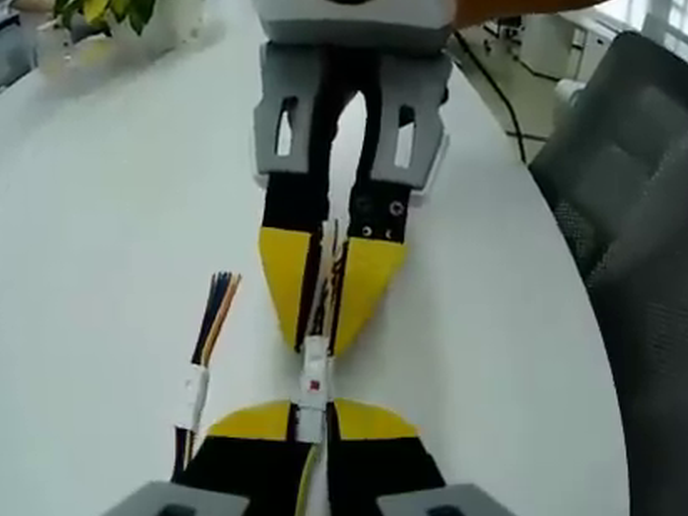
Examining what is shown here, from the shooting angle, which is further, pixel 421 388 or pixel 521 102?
pixel 521 102

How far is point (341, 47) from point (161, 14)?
569mm

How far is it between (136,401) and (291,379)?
8.4cm

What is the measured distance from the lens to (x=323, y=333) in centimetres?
14.6

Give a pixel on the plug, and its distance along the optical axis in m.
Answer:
(311, 388), 0.126 m

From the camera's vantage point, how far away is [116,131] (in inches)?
13.00

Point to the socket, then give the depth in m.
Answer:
(316, 354), 0.136 m

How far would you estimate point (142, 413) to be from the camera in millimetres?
145

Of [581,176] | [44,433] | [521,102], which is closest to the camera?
[44,433]

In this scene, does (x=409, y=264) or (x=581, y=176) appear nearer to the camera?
(x=409, y=264)

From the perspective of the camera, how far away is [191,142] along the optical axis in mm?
305

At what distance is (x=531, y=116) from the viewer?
7.339ft

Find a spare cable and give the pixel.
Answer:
[197,374]

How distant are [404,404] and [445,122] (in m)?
0.294

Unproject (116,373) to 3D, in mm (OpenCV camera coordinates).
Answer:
(-123, 66, 157)

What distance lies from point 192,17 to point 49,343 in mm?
609

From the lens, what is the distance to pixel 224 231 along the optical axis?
230 millimetres

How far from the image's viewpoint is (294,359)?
0.568 feet

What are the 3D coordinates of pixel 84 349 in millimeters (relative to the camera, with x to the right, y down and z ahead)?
(-152, 58, 162)

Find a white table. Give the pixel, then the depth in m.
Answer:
(37,258), 0.203 m

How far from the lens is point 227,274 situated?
0.666 feet
